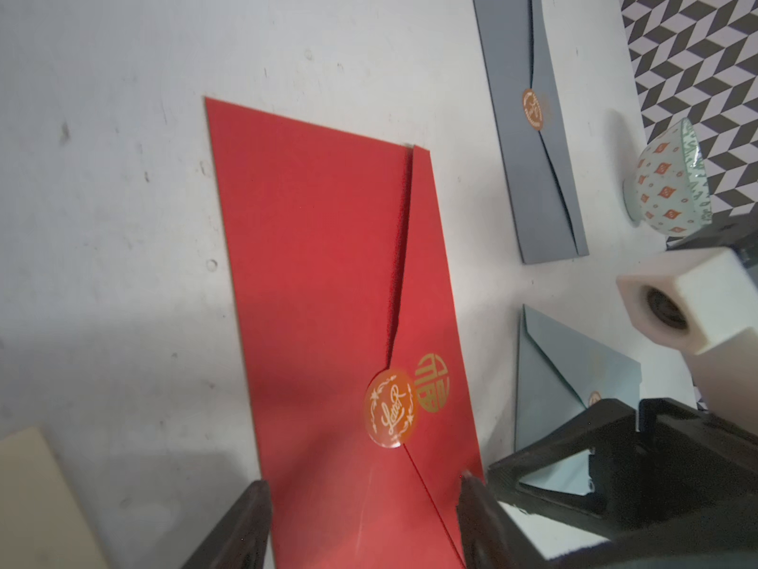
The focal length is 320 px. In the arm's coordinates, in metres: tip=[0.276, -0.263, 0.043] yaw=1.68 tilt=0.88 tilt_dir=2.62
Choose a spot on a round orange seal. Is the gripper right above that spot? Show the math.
Round orange seal: pixel (390, 409)
Where the gripper would land: (305, 464)
Gap right in the picture ≈ 0.041 m
Gap up in the picture ≈ 0.017 m
Picture right, in the arm's axes = (cos(yaw), sin(yaw)) = (cos(1.68), sin(1.68)) = (-0.109, 0.994)
Picture up, in the arm's axes = (-sin(yaw), cos(yaw)) = (-0.994, -0.109)
Move = gap right × picture right + gap up × picture up = 0.041 × (-0.109, 0.994) + 0.017 × (-0.994, -0.109) = (-0.021, 0.039) m
Target = tip + move = (0.276, -0.263) + (-0.021, 0.039) = (0.255, -0.224) m
Distance to move = √((-0.021)² + 0.039²) = 0.044 m
Lined up (within 0.02 m)? 0.044 ≥ 0.02, so no
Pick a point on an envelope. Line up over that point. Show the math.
Envelope: pixel (333, 224)
Where the gripper would land: (305, 464)
Gap right in the picture ≈ 0.009 m
Gap up in the picture ≈ 0.090 m
Picture right, in the arm's axes = (cos(yaw), sin(yaw)) = (cos(1.68), sin(1.68)) = (-0.109, 0.994)
Picture up, in the arm's axes = (-sin(yaw), cos(yaw)) = (-0.994, -0.109)
Move = gap right × picture right + gap up × picture up = 0.009 × (-0.109, 0.994) + 0.090 × (-0.994, -0.109) = (-0.090, -0.001) m
Target = tip + move = (0.276, -0.263) + (-0.090, -0.001) = (0.186, -0.264) m
Distance to move = √((-0.090)² + (-0.001)²) = 0.090 m
Lined up before moving (within 0.02 m)? 0.090 ≥ 0.02, so no
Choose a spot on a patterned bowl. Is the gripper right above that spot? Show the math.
Patterned bowl: pixel (668, 198)
Where the gripper would land: (305, 464)
Gap right in the picture ≈ 0.370 m
Gap up in the picture ≈ 0.195 m
Picture right, in the arm's axes = (cos(yaw), sin(yaw)) = (cos(1.68), sin(1.68)) = (-0.109, 0.994)
Picture up, in the arm's axes = (-sin(yaw), cos(yaw)) = (-0.994, -0.109)
Move = gap right × picture right + gap up × picture up = 0.370 × (-0.109, 0.994) + 0.195 × (-0.994, -0.109) = (-0.234, 0.347) m
Target = tip + move = (0.276, -0.263) + (-0.234, 0.347) = (0.042, 0.084) m
Distance to move = √((-0.234)² + 0.347²) = 0.419 m
Lined up (within 0.02 m)? 0.419 ≥ 0.02, so no
